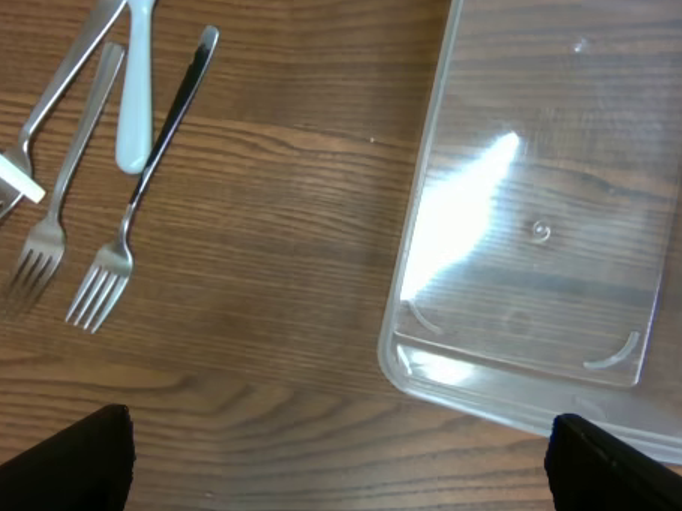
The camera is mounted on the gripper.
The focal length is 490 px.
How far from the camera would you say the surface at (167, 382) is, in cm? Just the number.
29.9
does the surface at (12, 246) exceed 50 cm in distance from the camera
No
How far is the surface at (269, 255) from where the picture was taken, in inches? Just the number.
11.9
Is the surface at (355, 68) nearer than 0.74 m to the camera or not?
Yes
